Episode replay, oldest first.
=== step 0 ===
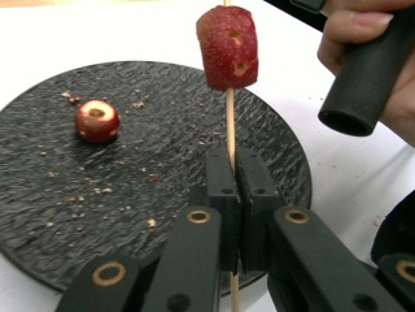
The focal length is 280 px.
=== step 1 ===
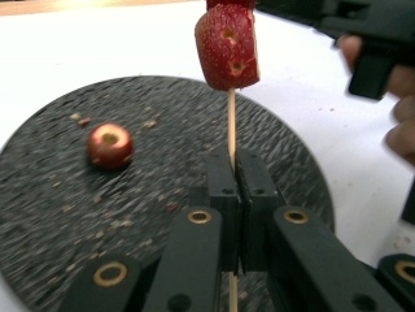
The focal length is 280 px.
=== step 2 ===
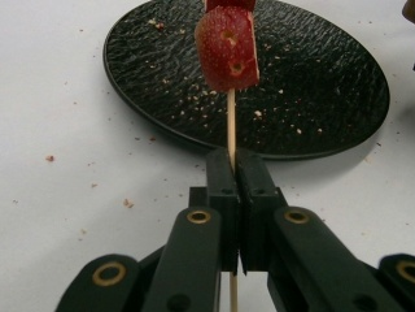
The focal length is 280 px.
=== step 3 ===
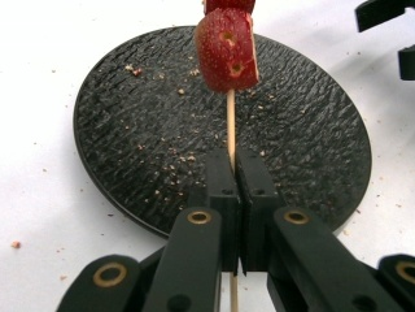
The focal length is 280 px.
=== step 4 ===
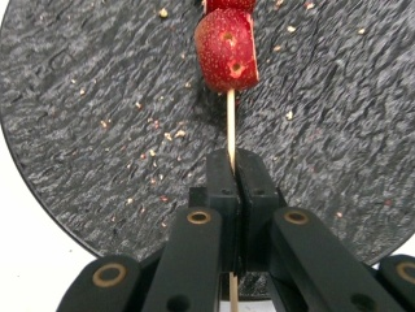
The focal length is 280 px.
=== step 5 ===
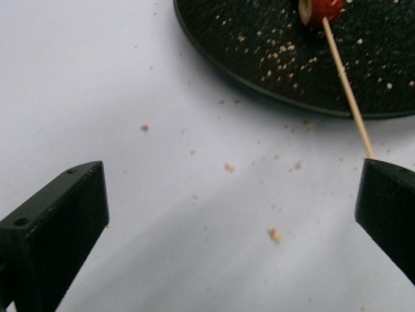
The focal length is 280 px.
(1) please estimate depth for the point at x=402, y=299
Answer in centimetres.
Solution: 12.7
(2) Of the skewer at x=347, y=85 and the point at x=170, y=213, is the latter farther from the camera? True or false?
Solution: false
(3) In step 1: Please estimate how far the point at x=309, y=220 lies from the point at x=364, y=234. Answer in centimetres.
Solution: 16.4
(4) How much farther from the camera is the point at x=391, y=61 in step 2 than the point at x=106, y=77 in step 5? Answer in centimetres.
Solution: 9.3
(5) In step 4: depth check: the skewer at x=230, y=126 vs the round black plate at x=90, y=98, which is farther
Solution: round black plate
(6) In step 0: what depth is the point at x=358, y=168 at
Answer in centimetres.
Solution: 24.2
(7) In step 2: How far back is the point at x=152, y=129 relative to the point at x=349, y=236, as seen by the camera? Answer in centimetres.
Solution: 3.2
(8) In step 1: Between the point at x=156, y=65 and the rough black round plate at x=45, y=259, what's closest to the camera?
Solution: rough black round plate at x=45, y=259
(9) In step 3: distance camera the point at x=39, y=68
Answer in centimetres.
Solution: 22.8
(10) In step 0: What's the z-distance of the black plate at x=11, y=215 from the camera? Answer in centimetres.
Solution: 13.6
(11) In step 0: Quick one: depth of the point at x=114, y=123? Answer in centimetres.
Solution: 19.2
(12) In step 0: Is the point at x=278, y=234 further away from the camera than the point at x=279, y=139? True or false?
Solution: false
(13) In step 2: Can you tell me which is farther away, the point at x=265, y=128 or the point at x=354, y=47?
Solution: point at x=354, y=47
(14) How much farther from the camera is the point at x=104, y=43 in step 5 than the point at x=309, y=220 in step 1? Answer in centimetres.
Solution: 12.7
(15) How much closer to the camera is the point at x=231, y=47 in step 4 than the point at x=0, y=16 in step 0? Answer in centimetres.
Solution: 22.2
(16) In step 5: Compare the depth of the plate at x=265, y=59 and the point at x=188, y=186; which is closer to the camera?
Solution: point at x=188, y=186
